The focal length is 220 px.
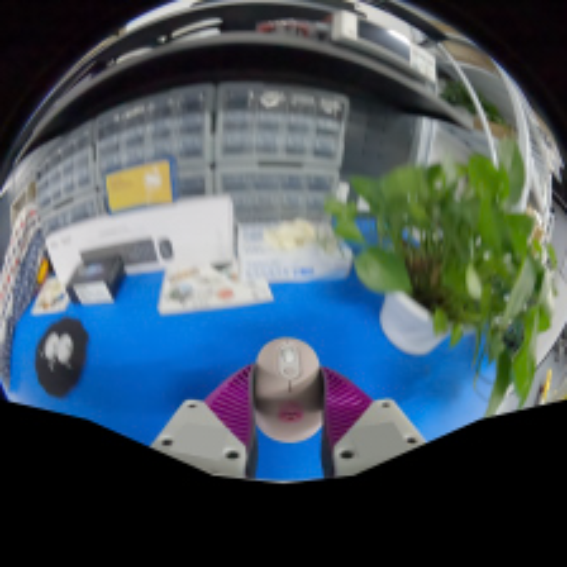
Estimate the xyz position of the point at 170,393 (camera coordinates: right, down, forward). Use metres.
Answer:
(-0.151, 0.148, 0.240)

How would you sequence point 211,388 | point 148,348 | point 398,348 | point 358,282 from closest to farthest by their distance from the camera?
1. point 211,388
2. point 148,348
3. point 398,348
4. point 358,282

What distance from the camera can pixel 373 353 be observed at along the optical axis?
1.047 ft

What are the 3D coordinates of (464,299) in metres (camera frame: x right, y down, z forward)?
(0.235, 0.022, 0.215)

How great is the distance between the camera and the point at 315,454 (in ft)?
0.648

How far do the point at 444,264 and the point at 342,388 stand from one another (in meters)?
0.243

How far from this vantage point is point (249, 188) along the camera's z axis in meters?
0.447

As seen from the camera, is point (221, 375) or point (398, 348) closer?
point (221, 375)

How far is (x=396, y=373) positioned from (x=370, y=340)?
7.3 centimetres

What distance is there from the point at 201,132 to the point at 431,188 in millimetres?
435

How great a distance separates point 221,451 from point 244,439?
1.3 centimetres

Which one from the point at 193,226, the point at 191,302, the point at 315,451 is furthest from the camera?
the point at 193,226

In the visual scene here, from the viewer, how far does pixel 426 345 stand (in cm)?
29.4

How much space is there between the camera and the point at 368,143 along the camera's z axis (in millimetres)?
582

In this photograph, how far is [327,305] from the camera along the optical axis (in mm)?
400

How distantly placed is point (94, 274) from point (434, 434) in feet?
2.182

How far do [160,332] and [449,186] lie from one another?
51.6cm

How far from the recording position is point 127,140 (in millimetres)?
292

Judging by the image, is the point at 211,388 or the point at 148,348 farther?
the point at 148,348

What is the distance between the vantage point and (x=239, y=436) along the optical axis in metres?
0.074

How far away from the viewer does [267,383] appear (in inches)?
4.96

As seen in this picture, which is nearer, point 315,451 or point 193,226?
point 315,451

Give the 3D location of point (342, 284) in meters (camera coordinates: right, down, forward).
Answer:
(0.122, 0.004, 0.448)
